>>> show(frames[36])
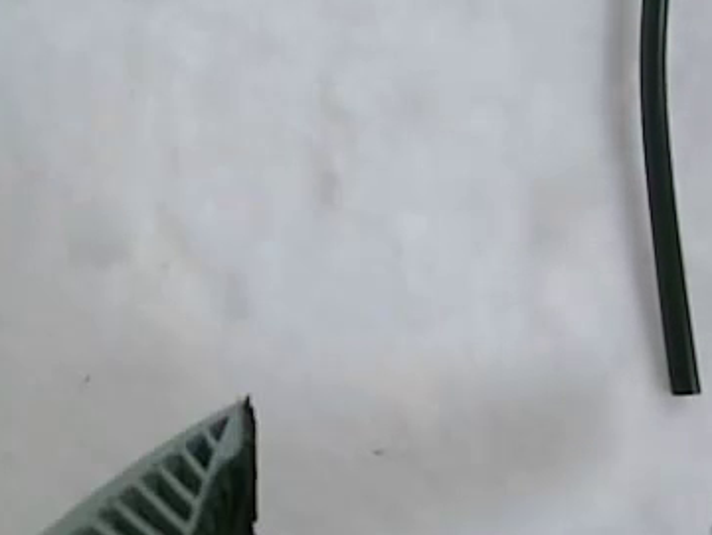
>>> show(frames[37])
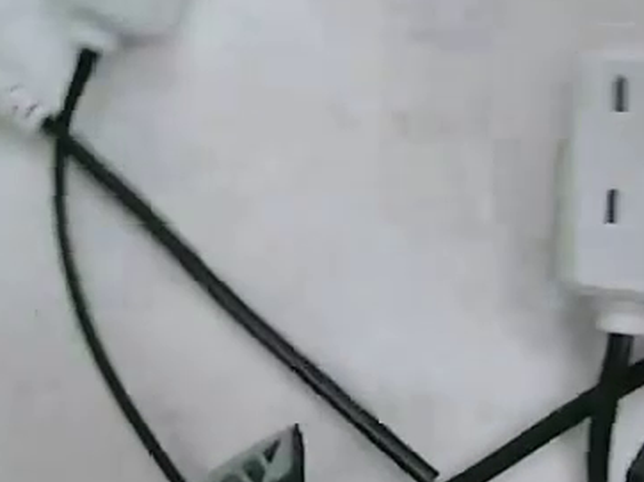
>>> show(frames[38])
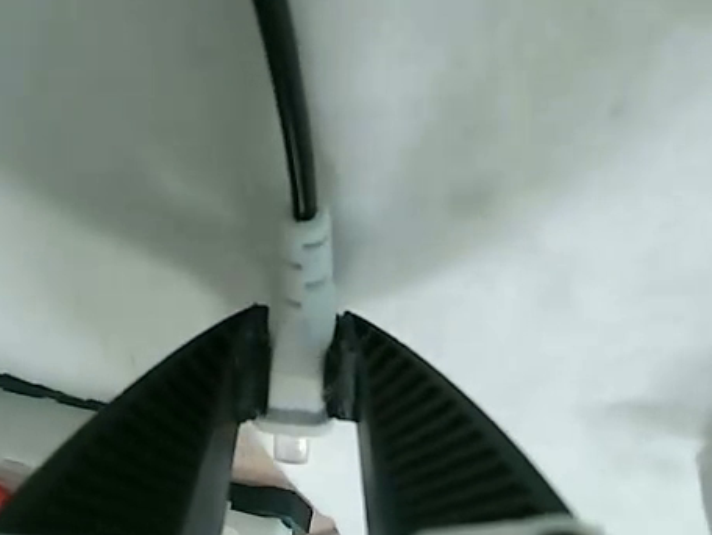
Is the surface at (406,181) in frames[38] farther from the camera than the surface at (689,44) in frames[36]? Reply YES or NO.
NO.
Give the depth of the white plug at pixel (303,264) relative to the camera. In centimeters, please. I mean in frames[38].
About 11.3 centimeters.
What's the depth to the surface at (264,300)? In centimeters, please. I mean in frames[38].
About 13.2 centimeters.
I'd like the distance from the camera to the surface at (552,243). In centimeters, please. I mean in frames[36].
About 14.0 centimeters.
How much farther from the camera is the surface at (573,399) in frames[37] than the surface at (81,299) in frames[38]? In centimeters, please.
3.1 centimeters.
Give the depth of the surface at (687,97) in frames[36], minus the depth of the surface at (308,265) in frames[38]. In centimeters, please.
2.6 centimeters.
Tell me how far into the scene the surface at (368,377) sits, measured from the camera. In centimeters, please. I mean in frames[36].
About 14.3 centimeters.
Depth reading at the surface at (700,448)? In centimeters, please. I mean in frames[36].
About 13.5 centimeters.
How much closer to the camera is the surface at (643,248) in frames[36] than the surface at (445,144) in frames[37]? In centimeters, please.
3.5 centimeters.
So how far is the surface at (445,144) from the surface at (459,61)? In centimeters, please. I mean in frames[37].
About 1.7 centimeters.
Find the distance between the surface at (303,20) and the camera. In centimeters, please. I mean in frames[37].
About 17.7 centimeters.
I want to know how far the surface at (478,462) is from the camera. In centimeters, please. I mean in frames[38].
About 9.5 centimeters.
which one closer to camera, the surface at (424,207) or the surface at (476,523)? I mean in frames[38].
The surface at (476,523).
